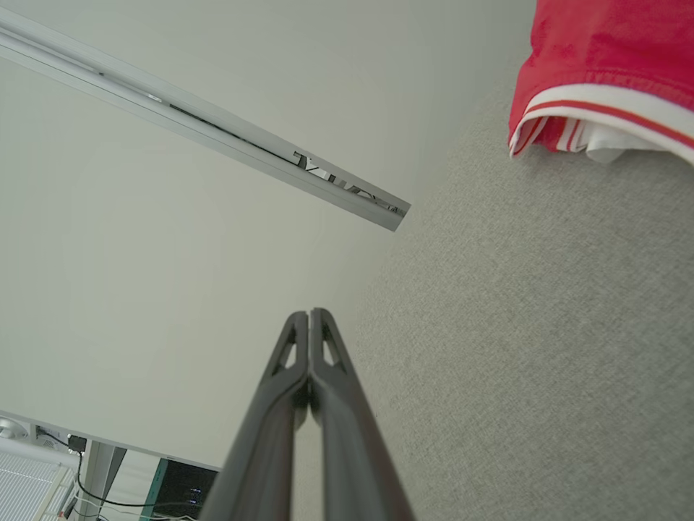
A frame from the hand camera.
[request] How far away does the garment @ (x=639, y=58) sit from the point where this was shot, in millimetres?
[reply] Close to 174 millimetres.
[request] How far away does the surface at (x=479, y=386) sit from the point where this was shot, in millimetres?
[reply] Close to 223 millimetres.
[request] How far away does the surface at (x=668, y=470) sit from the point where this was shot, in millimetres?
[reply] Close to 135 millimetres.
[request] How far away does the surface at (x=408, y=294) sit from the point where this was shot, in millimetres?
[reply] Close to 344 millimetres.
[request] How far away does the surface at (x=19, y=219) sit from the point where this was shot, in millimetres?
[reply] Close to 664 millimetres.
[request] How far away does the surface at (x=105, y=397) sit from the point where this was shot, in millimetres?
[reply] Close to 910 millimetres.
